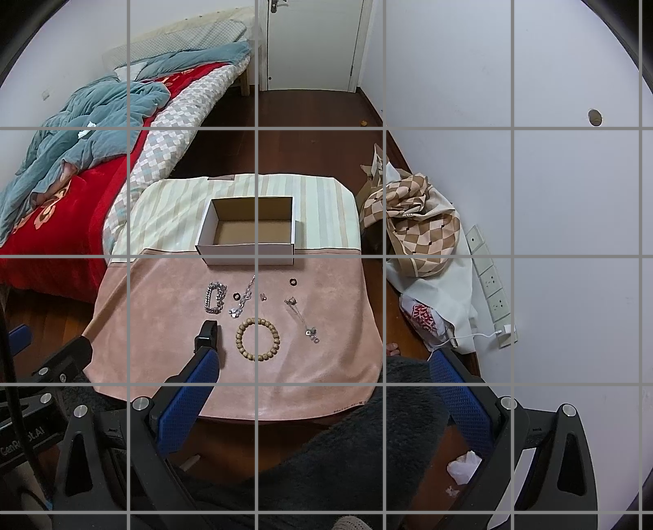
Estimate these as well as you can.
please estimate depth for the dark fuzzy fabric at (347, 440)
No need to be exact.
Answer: 0.30 meters.
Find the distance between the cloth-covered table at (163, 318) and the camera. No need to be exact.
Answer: 0.41 meters.
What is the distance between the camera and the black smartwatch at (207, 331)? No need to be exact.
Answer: 0.37 meters.
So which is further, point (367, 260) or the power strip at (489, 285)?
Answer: Point (367, 260).
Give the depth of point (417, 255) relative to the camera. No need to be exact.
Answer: 0.82 meters.
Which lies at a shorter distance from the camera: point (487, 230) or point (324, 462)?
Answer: Point (324, 462).
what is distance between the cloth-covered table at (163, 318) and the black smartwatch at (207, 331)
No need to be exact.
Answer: 0.13 meters.
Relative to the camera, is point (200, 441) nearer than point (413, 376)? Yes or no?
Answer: No.
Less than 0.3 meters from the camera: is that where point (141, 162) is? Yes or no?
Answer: No.
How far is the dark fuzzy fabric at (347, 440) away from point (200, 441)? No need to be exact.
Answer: 0.68 meters.
